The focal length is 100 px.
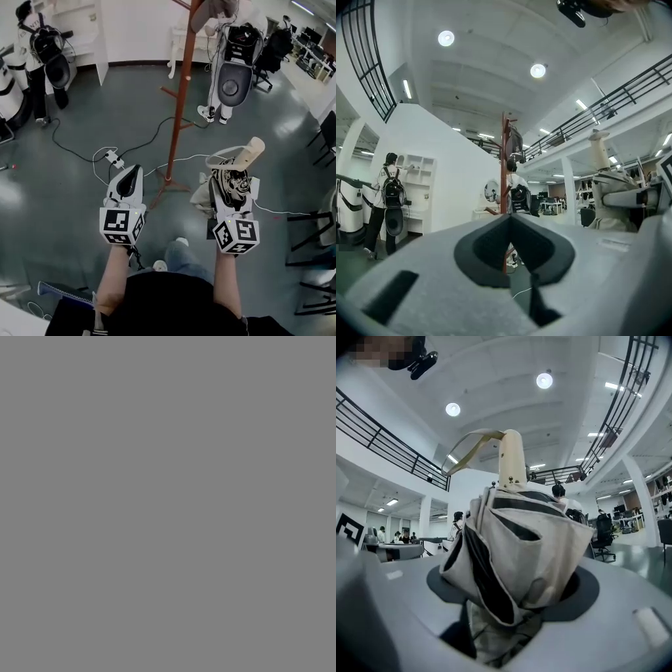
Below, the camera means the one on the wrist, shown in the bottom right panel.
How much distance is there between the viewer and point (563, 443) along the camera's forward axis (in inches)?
159.85

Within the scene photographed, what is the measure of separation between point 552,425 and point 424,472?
215.43 inches

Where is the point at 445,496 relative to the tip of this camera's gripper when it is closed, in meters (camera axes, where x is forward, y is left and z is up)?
(3.298, 2.167, 0.342)

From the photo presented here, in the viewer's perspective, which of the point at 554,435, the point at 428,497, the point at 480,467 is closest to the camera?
the point at 428,497

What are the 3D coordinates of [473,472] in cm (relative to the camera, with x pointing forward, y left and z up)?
(341.0, 110.0, 110.7)

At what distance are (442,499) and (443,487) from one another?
0.637 m

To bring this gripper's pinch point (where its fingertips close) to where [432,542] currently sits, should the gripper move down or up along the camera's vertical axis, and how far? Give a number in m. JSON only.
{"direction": "down", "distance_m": 0.863}

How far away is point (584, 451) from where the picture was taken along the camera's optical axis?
13.519 ft

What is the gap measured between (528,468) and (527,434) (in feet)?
7.520

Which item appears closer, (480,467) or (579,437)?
(579,437)

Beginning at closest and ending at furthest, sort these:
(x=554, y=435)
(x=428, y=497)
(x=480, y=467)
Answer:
(x=428, y=497), (x=554, y=435), (x=480, y=467)

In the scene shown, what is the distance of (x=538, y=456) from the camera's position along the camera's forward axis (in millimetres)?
5273

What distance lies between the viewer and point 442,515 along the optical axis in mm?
3971

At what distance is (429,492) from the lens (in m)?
2.843

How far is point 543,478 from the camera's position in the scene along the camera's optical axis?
399.5cm

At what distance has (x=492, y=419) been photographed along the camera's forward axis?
337.7 cm

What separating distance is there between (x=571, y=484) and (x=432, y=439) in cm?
601.0

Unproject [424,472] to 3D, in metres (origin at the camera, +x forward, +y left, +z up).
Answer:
(2.859, 2.755, 1.065)

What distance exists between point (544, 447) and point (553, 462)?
4.145 feet

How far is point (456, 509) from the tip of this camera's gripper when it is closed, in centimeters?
349.6

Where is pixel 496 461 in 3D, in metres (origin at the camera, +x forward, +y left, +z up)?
(5.940, 0.538, 2.651)

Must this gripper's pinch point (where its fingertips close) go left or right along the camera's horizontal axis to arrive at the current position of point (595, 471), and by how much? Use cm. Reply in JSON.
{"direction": "right", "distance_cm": 311.6}

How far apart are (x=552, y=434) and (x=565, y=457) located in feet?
5.617

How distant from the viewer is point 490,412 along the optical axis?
3073 millimetres

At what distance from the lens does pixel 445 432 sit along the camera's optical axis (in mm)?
3146

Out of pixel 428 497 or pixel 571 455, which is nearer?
pixel 428 497

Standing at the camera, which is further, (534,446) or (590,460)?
(534,446)
